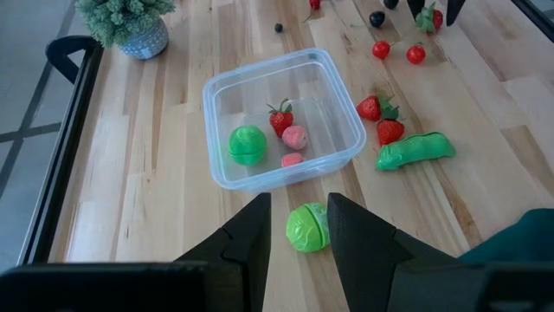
To tow the green pod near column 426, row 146 farther from the green ball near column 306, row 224, which way should the robot drag it, right or left?

right

If the green ball's image x-coordinate (increasing rightward) were mistakenly reported using the green pod's, would the value be too small or too large?

too large

